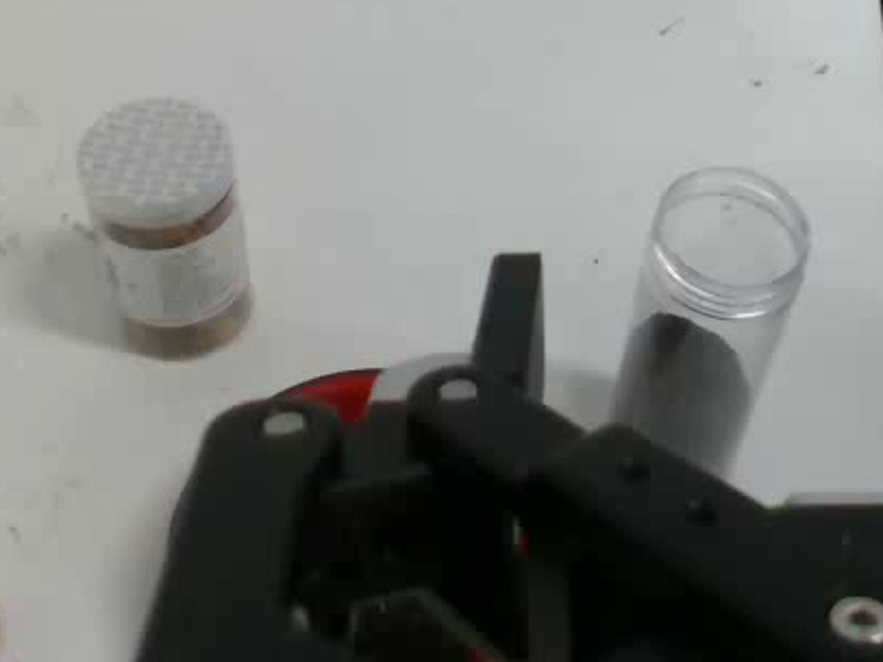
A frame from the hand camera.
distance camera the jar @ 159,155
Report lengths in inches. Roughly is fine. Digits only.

23

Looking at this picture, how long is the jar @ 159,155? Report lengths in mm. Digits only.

130

